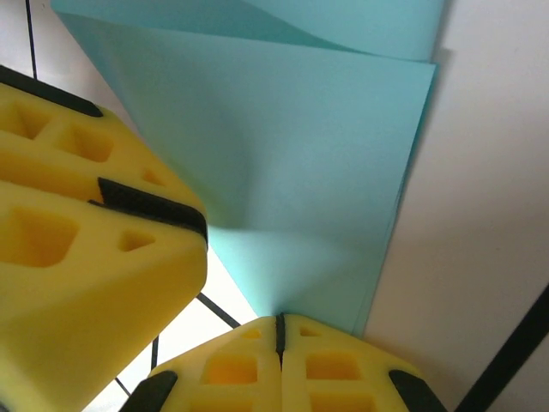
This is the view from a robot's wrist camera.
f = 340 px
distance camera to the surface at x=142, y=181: 6.9 cm
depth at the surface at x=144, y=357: 15.5 cm
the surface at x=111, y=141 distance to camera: 7.4 cm
